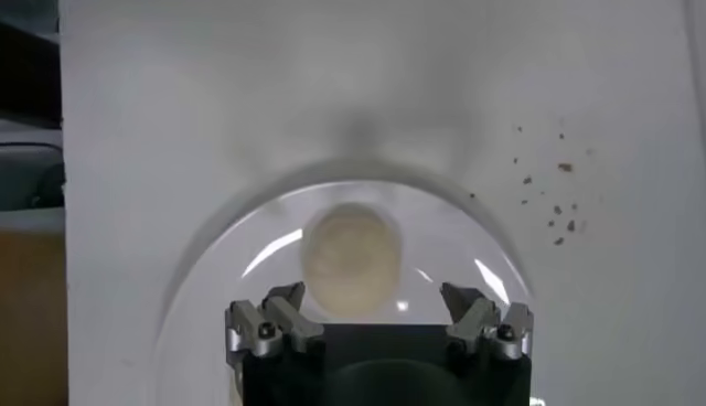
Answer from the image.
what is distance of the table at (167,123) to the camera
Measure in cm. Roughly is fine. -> Roughly 31 cm.
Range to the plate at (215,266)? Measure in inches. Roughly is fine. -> I'd say 11 in.
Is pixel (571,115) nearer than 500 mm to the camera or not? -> yes
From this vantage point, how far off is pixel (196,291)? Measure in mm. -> About 282 mm.
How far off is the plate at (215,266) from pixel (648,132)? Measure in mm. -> Roughly 426 mm.
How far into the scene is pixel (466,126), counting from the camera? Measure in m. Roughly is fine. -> About 0.34 m from the camera.
